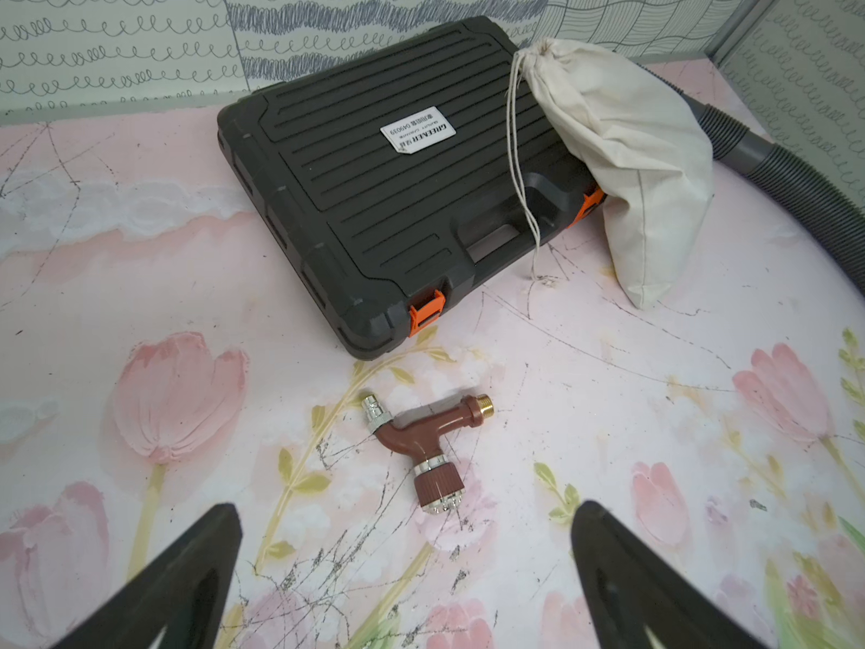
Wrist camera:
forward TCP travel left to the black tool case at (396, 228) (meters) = 0.258
